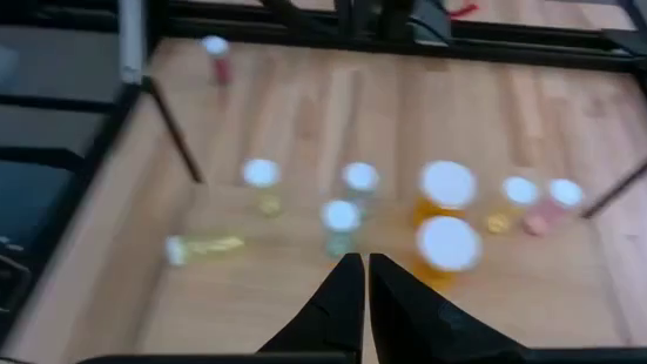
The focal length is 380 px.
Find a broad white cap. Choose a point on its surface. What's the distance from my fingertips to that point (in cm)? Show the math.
Where the fingertips would meet: at (371, 273), depth ≈ 10.9 cm
Broad white cap: at (449, 242), depth ≈ 28.9 cm
Ahead = object depth − fingertip depth = 28.9 − 10.9 = 18.0 cm
Right of the fingertips ≈ 7.6 cm
Down from the fingertips ≈ 0.7 cm
Straight-line distance = √(ahead² + right² + down²) = √(18.0² + 7.6² + 0.7²) = 19.6 cm
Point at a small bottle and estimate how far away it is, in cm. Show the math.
Position in the image: (342, 218)
Edges: (327, 228), (357, 228)
Apparent size = 357 − 327 = 30 px
Physical size ≈ 2.4 cm
Depth = focal length × physical size / apparent size = 380 × 2.4 / 30 = 30.4 cm
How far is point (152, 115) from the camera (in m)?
0.506
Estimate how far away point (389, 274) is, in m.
0.090
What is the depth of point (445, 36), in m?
0.562
